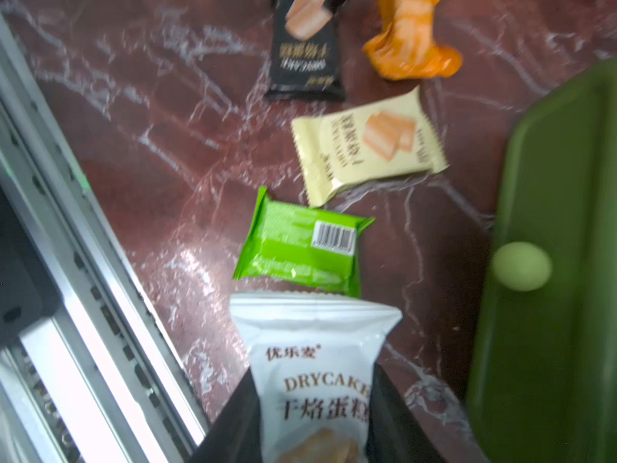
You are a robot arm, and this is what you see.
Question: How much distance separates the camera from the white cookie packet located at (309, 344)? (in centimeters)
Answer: 7.8

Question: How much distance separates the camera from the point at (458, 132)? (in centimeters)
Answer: 17.9

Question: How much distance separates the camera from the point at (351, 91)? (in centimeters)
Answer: 17.9

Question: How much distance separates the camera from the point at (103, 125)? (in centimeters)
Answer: 17.2

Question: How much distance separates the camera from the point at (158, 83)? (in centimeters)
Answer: 17.5

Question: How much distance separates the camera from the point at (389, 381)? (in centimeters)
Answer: 8.2

